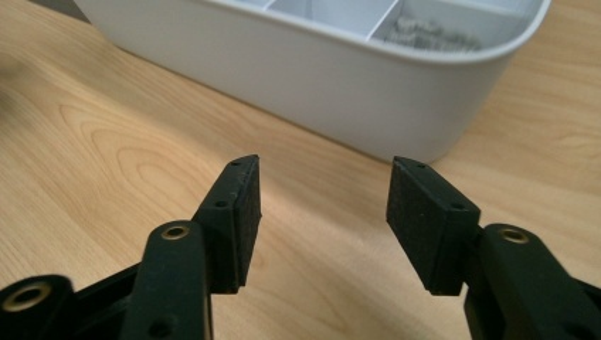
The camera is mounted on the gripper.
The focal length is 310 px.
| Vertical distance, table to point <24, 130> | 0.000 metres |
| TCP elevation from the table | 0.052 metres |
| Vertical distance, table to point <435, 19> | 0.044 metres |
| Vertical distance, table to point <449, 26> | 0.042 metres |
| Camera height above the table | 0.152 metres |
